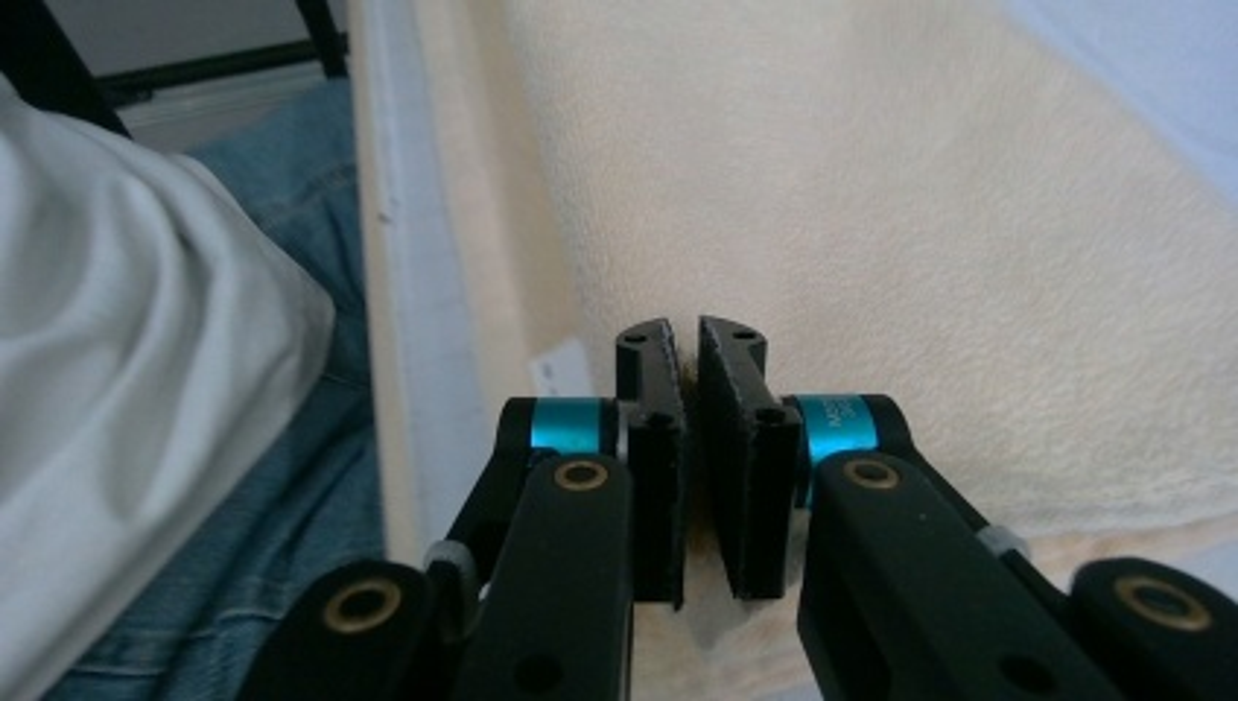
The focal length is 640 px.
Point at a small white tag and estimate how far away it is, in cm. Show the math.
Position in the image: (562, 366)
Edges: (529, 368), (588, 368)
Span in pixels = 588 - 529 = 59 px
True span ~ 1.7 cm
Depth = focal length * true span / span in pixels = 640 * 1.7 / 59 = 18.4 cm
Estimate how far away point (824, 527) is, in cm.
7.0
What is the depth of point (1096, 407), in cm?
16.7
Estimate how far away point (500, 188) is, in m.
0.22
